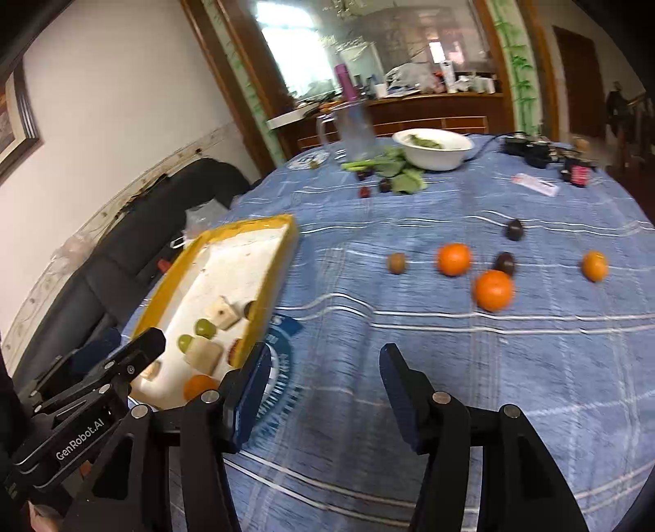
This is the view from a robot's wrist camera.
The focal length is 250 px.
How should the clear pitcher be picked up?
Grip it firmly by its handle and keep it upright.
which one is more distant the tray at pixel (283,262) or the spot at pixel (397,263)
tray
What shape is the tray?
Rectangular
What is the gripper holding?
Nothing
